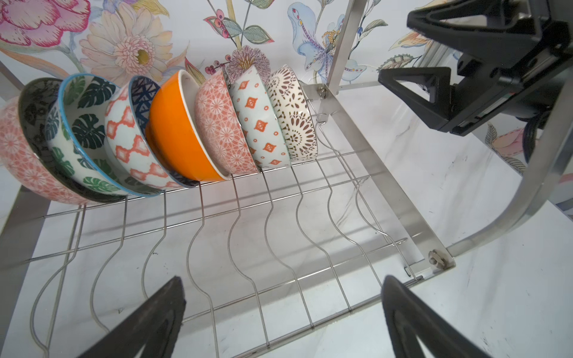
farther from camera (pixel <448, 169> vs pixel <332, 223>) = Pixel <448, 169>
true distance pixel <448, 169> to pixel <332, 223> = 0.245 m
3D dist pixel <434, 148> to pixel <181, 173> = 0.421 m
pixel <290, 206> ↔ pixel <81, 166> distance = 0.213 m
more distant: pixel <434, 148> or pixel <181, 173> = Pixel <434, 148>
pixel <290, 206> camera distance = 0.278 m
